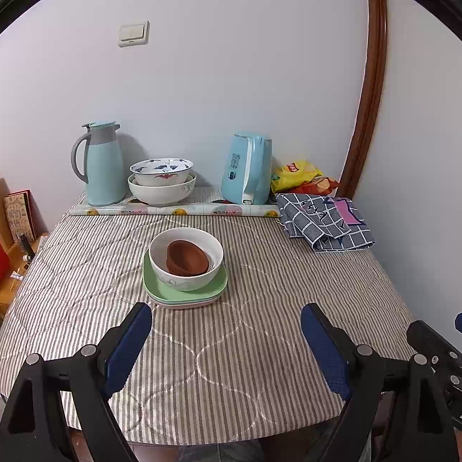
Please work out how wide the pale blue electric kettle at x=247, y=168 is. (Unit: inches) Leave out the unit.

5.2

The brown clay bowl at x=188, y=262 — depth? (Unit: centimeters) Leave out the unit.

35.8

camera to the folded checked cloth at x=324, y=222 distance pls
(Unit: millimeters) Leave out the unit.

551

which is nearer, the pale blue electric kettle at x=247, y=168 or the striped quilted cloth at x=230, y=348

striped quilted cloth

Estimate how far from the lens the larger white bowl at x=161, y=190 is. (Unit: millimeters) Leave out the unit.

508

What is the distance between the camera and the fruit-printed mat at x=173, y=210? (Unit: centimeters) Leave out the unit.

54.6

